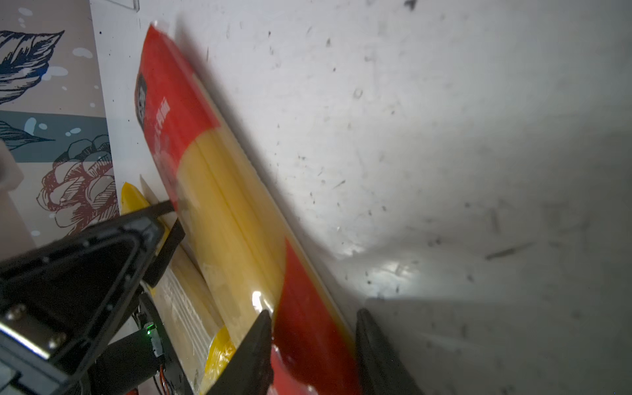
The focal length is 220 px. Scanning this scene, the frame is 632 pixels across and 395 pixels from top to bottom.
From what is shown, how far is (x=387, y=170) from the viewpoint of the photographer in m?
0.080

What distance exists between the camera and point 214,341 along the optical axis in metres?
0.162

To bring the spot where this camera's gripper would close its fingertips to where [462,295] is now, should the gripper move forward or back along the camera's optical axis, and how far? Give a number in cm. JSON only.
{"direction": "back", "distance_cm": 2.4}

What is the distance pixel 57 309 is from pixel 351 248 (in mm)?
152

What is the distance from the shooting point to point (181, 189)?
136 mm

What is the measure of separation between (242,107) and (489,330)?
0.476 feet

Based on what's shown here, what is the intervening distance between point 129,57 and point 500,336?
402 mm

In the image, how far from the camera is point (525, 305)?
2.40 inches

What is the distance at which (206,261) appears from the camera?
13.1 cm

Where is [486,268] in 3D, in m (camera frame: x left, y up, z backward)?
(-0.051, -0.021, -0.065)

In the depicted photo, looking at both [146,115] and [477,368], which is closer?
[477,368]

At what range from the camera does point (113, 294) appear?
0.120 meters

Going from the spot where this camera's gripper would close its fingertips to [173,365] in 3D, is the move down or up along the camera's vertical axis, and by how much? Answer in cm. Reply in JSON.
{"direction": "down", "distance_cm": 15.9}

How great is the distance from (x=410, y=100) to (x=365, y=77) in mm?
19

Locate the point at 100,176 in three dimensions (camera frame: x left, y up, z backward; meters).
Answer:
(0.468, 0.035, -0.484)

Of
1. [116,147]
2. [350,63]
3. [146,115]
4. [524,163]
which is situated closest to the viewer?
[524,163]

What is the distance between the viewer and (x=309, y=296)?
0.323 ft

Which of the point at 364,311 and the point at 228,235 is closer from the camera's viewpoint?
the point at 364,311

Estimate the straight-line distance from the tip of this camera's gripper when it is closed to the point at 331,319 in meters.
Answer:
0.009

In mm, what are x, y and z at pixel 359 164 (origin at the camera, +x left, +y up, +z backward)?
(-17, 11, -87)

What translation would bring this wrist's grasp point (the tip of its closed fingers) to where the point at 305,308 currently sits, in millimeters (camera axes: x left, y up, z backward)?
(3, 4, -2)

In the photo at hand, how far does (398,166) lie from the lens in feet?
0.255

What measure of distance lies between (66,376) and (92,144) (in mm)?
530

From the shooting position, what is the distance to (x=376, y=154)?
8.2cm

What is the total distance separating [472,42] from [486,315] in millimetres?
74

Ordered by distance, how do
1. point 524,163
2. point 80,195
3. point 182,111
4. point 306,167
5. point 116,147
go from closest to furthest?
point 524,163, point 306,167, point 182,111, point 116,147, point 80,195

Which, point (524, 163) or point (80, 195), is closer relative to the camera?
point (524, 163)
